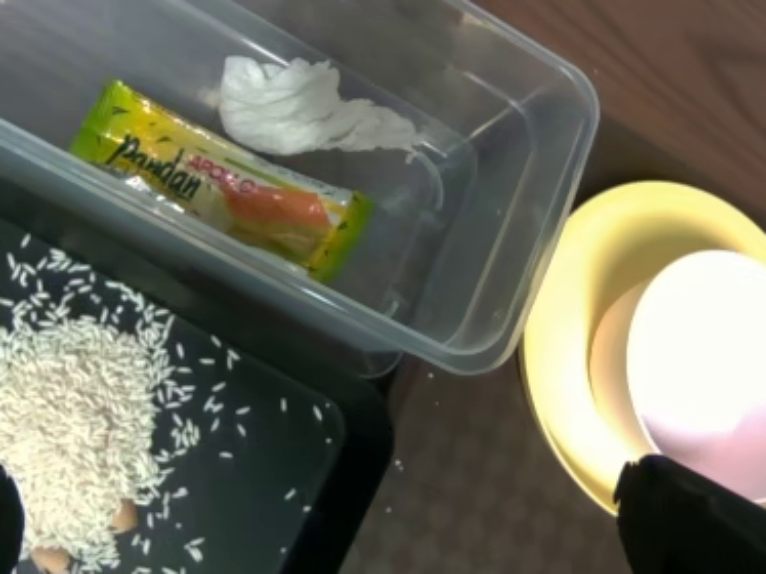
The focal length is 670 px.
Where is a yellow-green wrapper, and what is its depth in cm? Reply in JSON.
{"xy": [293, 216], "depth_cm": 31.0}
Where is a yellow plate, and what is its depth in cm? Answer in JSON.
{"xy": [652, 220], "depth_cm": 36.8}
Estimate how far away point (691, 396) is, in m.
0.36
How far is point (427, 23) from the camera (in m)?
0.27
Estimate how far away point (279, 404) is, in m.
0.31
